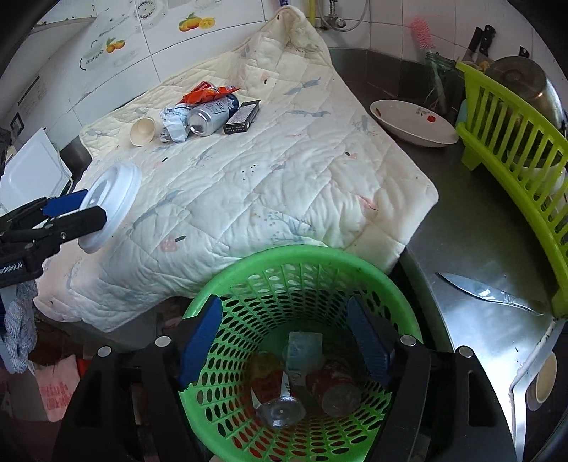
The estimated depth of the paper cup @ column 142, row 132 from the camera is 0.41 meters.
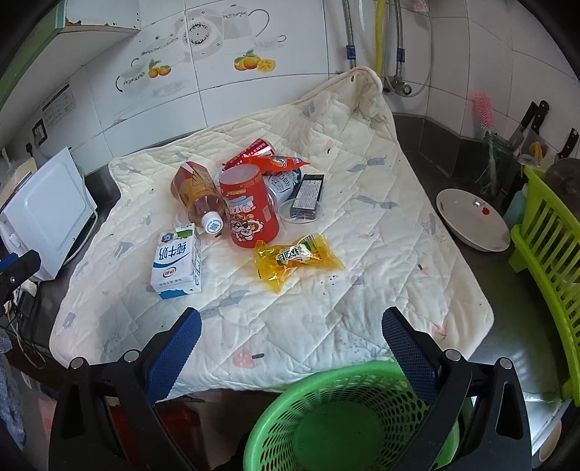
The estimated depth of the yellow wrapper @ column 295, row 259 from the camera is 0.25 meters.
